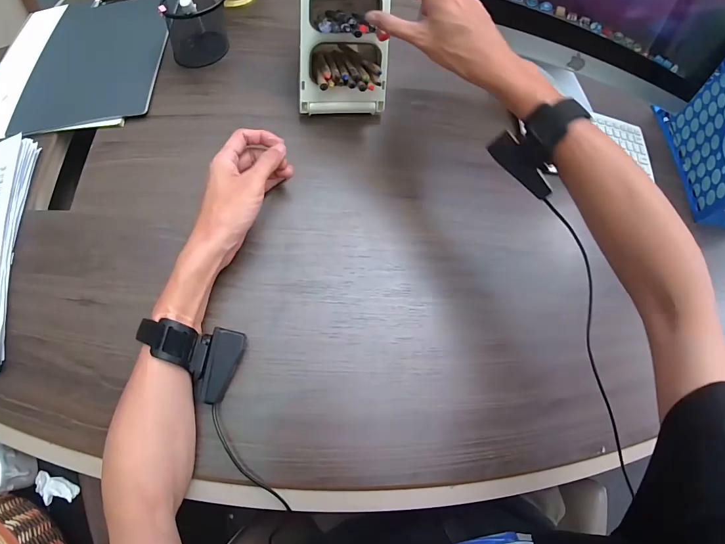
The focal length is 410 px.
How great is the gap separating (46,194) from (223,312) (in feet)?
1.090

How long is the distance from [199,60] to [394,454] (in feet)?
1.829

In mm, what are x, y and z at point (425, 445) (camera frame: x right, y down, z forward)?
(65, 175, 379)

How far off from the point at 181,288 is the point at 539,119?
332 mm

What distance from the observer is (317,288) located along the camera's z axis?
39.8 centimetres

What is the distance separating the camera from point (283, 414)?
353mm

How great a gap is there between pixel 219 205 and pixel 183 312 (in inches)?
3.95

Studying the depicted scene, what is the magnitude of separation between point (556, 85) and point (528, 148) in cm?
37.9

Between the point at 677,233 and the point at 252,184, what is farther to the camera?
the point at 252,184

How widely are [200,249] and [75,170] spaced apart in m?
0.328

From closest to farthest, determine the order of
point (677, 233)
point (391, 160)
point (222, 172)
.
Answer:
point (677, 233), point (222, 172), point (391, 160)

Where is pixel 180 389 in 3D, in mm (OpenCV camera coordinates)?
(-155, 103, 313)

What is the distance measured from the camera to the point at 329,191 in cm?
45.3

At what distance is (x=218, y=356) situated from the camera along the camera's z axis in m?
0.330

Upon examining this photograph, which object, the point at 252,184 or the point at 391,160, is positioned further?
the point at 391,160

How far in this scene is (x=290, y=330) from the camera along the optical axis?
37.6 cm

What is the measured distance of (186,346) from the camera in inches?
12.45

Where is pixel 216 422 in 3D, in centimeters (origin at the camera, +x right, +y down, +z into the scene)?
(-13.1, 13.9, 33.5)

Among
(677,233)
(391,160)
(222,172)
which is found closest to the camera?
(677,233)

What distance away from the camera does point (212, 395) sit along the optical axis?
333 mm

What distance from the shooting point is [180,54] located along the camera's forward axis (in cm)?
47.5

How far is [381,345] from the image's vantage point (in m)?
0.390

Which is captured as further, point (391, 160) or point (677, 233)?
point (391, 160)
